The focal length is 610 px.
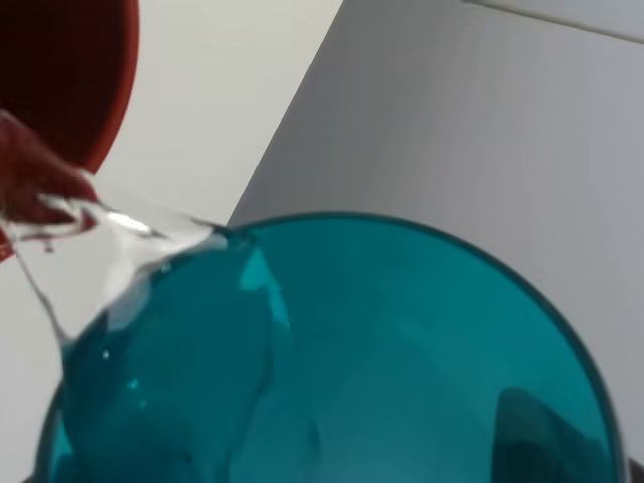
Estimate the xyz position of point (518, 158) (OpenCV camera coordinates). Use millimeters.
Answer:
(126, -55, 400)

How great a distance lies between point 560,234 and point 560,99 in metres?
0.089

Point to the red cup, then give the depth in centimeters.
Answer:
[61,91], 12.1 centimeters

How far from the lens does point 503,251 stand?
15.46 inches

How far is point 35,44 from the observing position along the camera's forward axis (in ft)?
0.412

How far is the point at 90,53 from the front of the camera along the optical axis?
0.385ft

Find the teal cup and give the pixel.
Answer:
[342,352]

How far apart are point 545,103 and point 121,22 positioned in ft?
1.132

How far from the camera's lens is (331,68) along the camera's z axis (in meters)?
0.444

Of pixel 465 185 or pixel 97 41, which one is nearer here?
pixel 97 41

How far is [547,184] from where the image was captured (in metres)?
0.393

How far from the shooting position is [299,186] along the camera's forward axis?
437 millimetres

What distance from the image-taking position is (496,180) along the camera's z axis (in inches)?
15.78

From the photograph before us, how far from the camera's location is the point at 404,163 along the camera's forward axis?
0.418 meters

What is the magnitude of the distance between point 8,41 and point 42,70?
12mm

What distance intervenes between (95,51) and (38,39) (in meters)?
0.018

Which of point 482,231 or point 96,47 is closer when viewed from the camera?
point 96,47

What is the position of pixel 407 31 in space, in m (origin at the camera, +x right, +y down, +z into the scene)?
(0.058, -0.148, 0.432)
